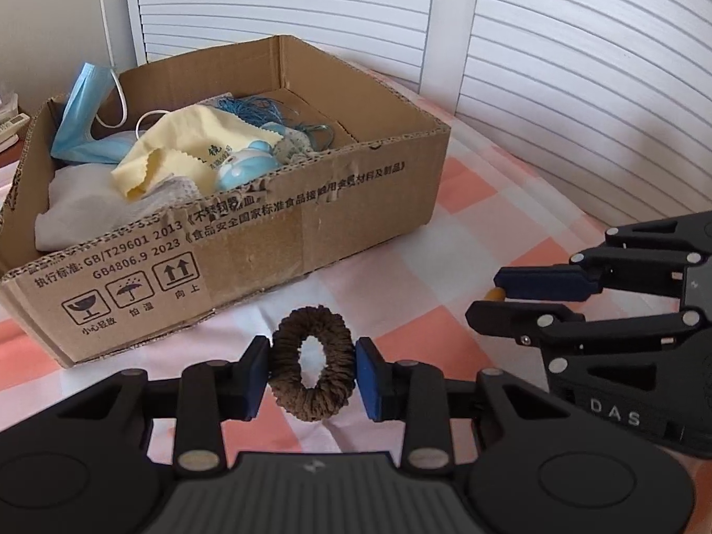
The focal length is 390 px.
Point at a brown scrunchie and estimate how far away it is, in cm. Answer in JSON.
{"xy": [316, 403], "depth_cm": 12.7}
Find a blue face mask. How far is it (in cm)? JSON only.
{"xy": [75, 145], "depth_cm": 27.8}
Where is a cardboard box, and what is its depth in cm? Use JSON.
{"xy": [156, 275], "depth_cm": 16.7}
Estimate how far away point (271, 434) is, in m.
0.164
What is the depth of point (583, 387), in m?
0.095
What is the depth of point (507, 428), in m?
0.064
